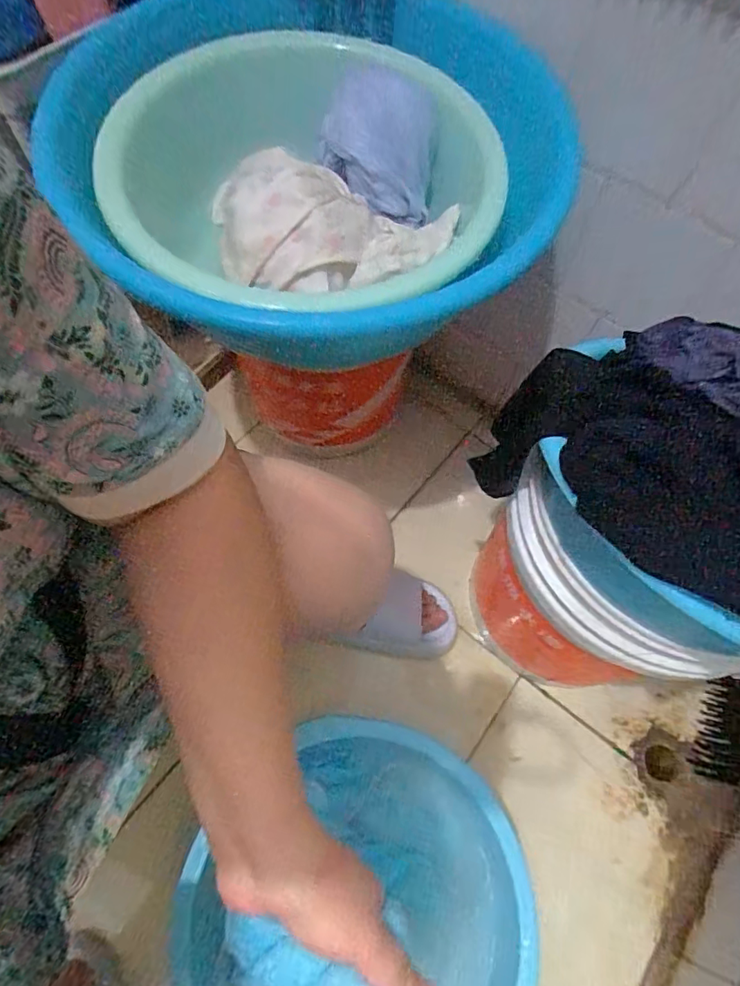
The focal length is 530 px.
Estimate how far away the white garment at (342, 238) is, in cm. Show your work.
Edge pixels: (220, 186), (437, 256)
Real size ≈ 21.9 cm
Size in pixels = sqrt((437 - 220)^2 + (256 - 186)^2) = 228 px
Depth = focal length * real size / size in pixels = 530 * 21.9 / 228 = 50.9 cm
